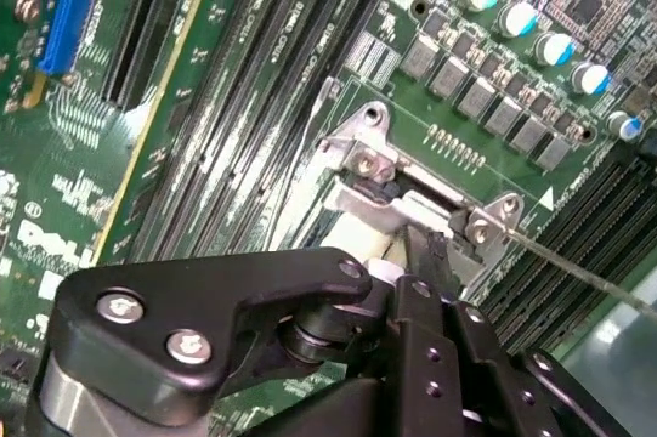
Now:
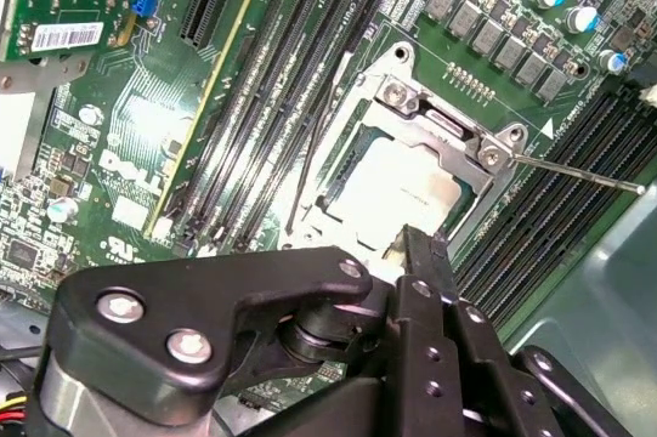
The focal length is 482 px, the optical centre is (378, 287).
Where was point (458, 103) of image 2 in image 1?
[442, 171]
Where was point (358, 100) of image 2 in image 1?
[323, 168]
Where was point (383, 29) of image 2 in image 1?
[350, 87]
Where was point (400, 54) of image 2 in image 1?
[371, 115]
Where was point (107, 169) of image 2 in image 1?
[28, 242]
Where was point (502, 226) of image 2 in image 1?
[493, 306]
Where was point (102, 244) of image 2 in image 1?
[29, 323]
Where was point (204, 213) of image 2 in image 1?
hidden
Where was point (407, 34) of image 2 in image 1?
[380, 93]
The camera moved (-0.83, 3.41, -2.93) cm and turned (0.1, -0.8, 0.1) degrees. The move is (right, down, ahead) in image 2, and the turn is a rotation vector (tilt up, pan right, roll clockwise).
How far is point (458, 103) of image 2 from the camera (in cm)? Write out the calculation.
Same point in image 1: (442, 171)
Lens distortion: small
With the camera's turn undone = (442, 171) rotated by (-0.1, 0.8, -0.1) degrees = (449, 172)
Shift in y = 172 − 103 = 69 px
Pixels from centre = 172 − 287 = -115 px
Depth = (focal length × move down − pixels from centre × move ahead) ÷ shift = (482 × 3.41 − (-115) × (-2.93)) ÷ 69 = (1643.62 − 336.95) ÷ 69 = 1306.67 ÷ 69 = 18.9 cm
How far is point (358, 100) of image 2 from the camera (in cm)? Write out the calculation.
Same point in image 1: (323, 168)
Lens distortion: small
With the camera's turn undone = (323, 168) rotated by (-0.1, 0.8, -0.1) degrees = (330, 169)
Shift in y = 169 − 100 = 69 px
Pixels from centre = 169 − 287 = -118 px
Depth = (focal length × move down − pixels from centre × move ahead) ÷ shift = (482 × 3.41 − (-118) × (-2.93)) ÷ 69 = (1643.62 − 345.74) ÷ 69 = 1297.88 ÷ 69 = 18.8 cm
